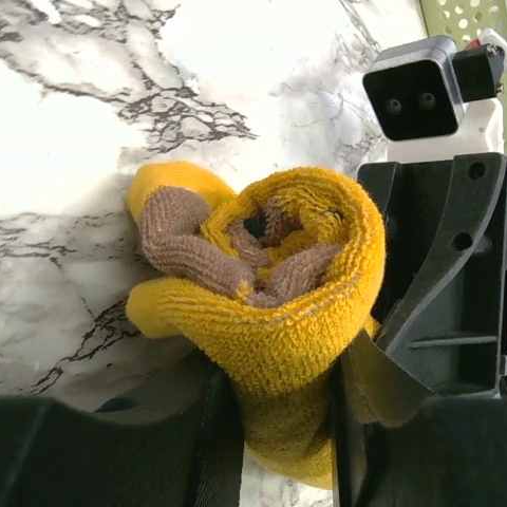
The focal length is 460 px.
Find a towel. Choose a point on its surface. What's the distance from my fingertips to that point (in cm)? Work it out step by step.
Where the fingertips would meet: pixel (291, 316), depth ~ 14.9 cm
Towel: pixel (267, 254), depth ~ 11.4 cm
Ahead = object depth - fingertip depth = 11.4 - 14.9 = -3.5 cm
Right of the fingertips ~ -0.4 cm
Down from the fingertips ~ -2.0 cm
Straight-line distance = sqrt(ahead**2 + right**2 + down**2) = sqrt((-3.5)**2 + (-0.4)**2 + (-2.0)**2) = 4.1 cm
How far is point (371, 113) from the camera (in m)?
0.326
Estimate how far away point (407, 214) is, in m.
0.216
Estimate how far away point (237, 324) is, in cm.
9.2
